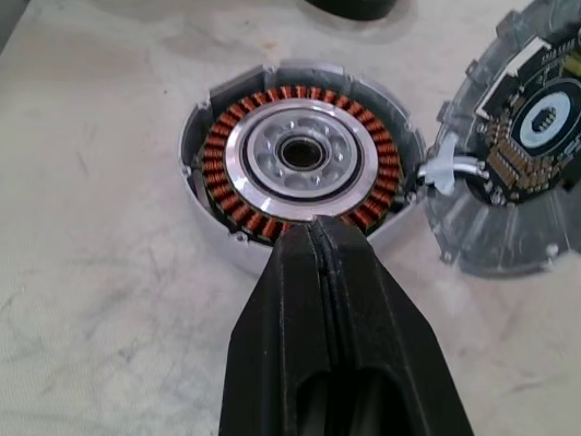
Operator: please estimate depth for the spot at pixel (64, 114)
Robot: around 19.6cm
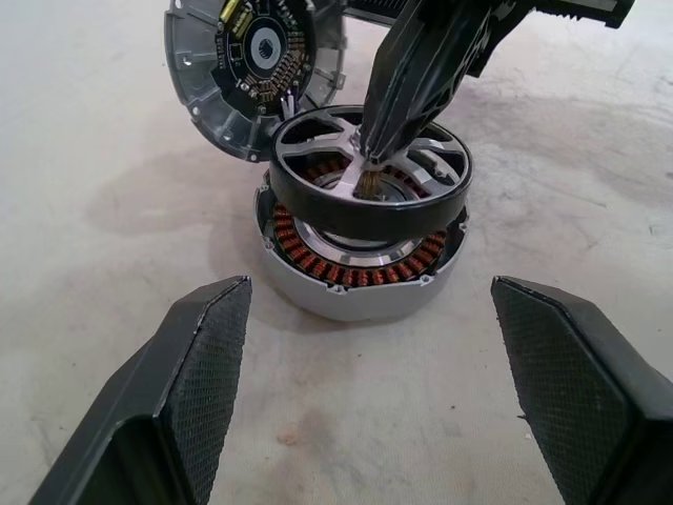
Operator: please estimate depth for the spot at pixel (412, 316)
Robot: around 16.3cm
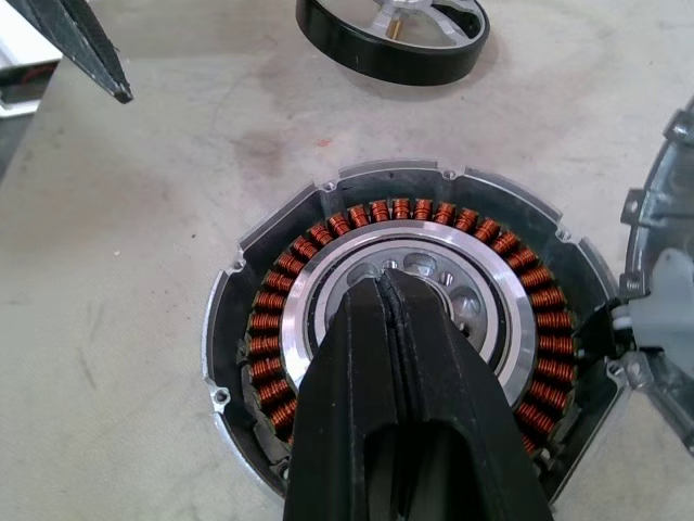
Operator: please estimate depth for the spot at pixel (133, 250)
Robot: around 15.1cm
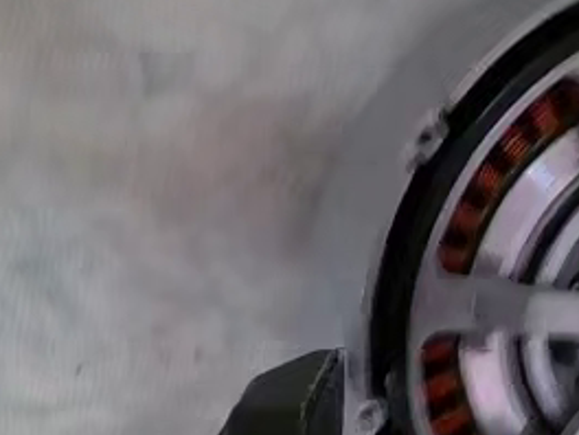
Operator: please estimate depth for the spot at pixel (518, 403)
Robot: around 12.0cm
